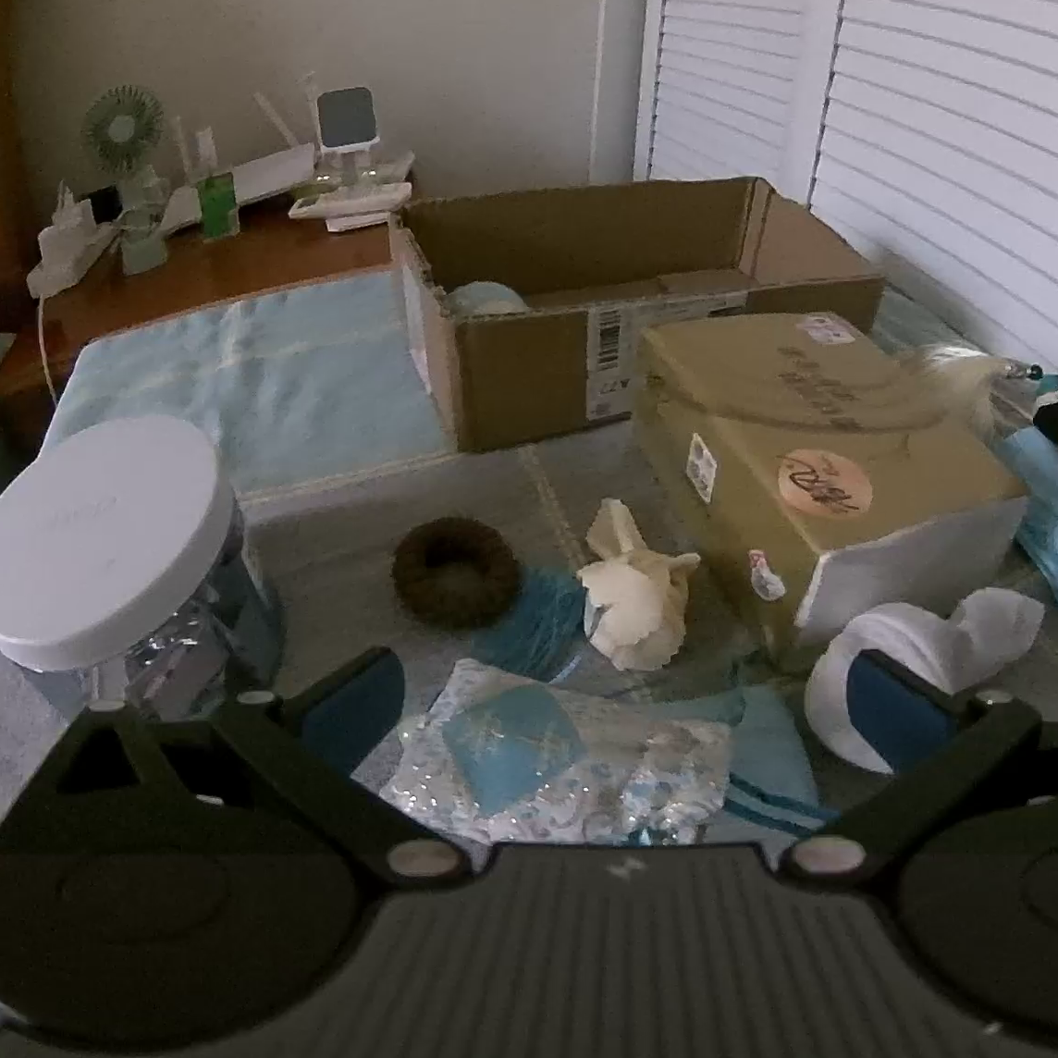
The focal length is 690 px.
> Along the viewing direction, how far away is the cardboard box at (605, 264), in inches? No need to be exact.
16in.
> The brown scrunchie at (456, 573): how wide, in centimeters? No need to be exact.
4cm.
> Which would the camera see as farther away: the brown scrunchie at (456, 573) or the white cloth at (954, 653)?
The brown scrunchie.
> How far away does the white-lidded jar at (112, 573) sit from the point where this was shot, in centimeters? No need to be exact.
15cm.
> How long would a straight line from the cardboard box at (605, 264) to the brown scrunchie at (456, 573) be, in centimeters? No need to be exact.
24cm.
